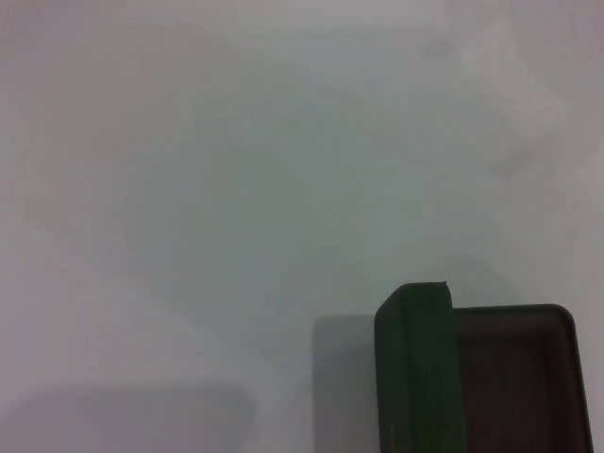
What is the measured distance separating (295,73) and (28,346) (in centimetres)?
18.9

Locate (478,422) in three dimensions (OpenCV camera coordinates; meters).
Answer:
(0.080, 0.084, 0.254)

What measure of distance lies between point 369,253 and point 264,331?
0.204 feet

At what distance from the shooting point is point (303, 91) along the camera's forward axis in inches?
11.89

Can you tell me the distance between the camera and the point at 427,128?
29.3 cm

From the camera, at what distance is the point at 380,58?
0.306 m

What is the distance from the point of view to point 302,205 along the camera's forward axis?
285 millimetres

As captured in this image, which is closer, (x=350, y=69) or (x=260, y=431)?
(x=260, y=431)

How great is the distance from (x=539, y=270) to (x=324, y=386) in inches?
4.48

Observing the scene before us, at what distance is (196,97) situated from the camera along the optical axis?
0.996 feet

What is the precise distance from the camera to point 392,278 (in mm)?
273

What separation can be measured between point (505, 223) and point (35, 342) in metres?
0.230

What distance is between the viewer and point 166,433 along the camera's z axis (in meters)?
0.258

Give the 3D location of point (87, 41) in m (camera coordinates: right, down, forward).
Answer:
(-0.115, -0.103, 0.319)

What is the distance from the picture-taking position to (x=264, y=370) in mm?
264

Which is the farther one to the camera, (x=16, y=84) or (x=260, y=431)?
(x=16, y=84)

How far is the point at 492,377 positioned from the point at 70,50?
274 millimetres

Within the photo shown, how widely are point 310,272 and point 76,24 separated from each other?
0.631 ft

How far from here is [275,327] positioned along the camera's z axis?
0.269 meters

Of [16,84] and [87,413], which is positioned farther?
[16,84]

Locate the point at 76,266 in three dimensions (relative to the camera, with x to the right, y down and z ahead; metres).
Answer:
(-0.107, 0.018, 0.282)
